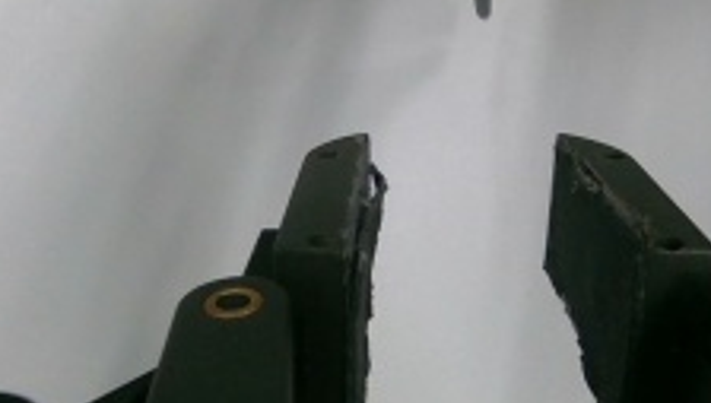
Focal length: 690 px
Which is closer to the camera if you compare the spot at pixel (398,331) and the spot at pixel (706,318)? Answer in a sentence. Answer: It's the spot at pixel (706,318).
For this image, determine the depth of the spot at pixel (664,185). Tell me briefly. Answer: About 23.9 cm.
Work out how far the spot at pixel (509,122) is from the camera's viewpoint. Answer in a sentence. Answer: I'd estimate 24.5 cm.
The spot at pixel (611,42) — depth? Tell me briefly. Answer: Estimated at 25.7 cm.
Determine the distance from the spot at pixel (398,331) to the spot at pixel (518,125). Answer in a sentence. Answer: My estimate is 8.6 cm.
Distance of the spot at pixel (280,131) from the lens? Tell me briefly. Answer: Approximately 24.3 cm.
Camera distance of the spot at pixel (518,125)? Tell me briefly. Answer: 24.5 cm from the camera.
